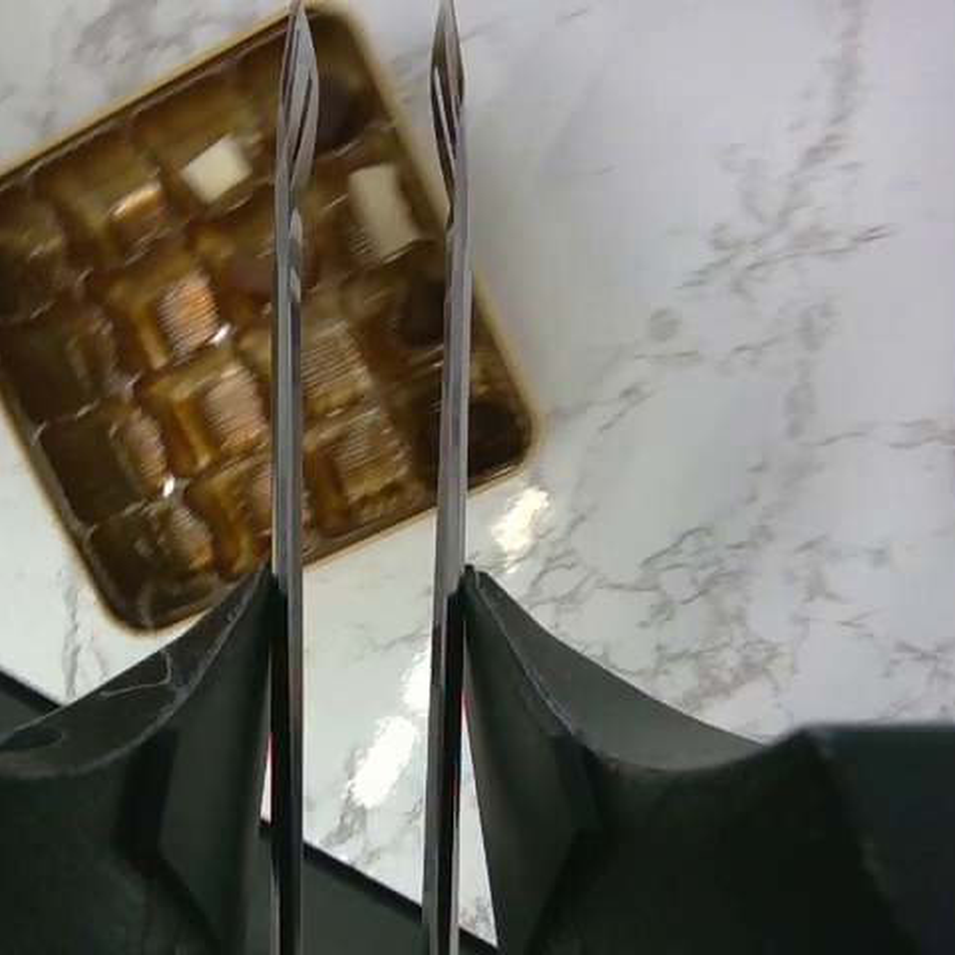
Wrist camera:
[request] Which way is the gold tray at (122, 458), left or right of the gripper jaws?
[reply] Left, judging by the image.
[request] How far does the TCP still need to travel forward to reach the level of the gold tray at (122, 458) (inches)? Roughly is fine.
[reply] Around 5 in to go.
